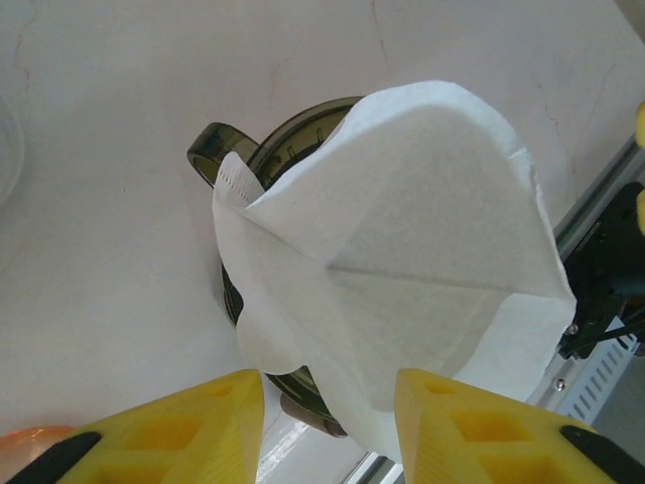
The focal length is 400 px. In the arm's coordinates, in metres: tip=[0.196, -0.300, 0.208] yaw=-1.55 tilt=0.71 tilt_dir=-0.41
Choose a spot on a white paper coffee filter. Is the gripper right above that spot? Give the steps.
White paper coffee filter: pixel (403, 232)
Where the gripper would land: (236, 343)
Offset right in the image: about 0.044 m
Offset up in the image: about 0.048 m
Image right, in the arm's axes = (cos(yaw), sin(yaw)) = (cos(-1.55), sin(-1.55)) = (0.021, -1.000)
Image up, in the arm's axes = (-sin(yaw), cos(yaw)) = (1.000, 0.021)
Move = offset right * image right + offset up * image up = 0.044 * (0.021, -1.000) + 0.048 * (1.000, 0.021) = (0.049, -0.043) m
New position = tip + move = (0.196, -0.300) + (0.049, -0.043) = (0.245, -0.343) m
Length of the move = sqrt(0.049^2 + (-0.043)^2) = 0.065 m
Lined up (within 0.02 m)? 0.065 >= 0.02, so no
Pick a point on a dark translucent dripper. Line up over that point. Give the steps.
Dark translucent dripper: pixel (292, 126)
Where the gripper would land: (236, 343)
Offset right in the image: about -0.004 m
Offset up in the image: about 0.075 m
Image right, in the arm's axes = (cos(yaw), sin(yaw)) = (cos(-1.55), sin(-1.55)) = (0.021, -1.000)
Image up, in the arm's axes = (-sin(yaw), cos(yaw)) = (1.000, 0.021)
Move = offset right * image right + offset up * image up = -0.004 * (0.021, -1.000) + 0.075 * (1.000, 0.021) = (0.075, 0.006) m
New position = tip + move = (0.196, -0.300) + (0.075, 0.006) = (0.271, -0.294) m
Length of the move = sqrt(0.075^2 + 0.006^2) = 0.075 m
Lined up to begin with (within 0.02 m)? 0.075 >= 0.02, so no
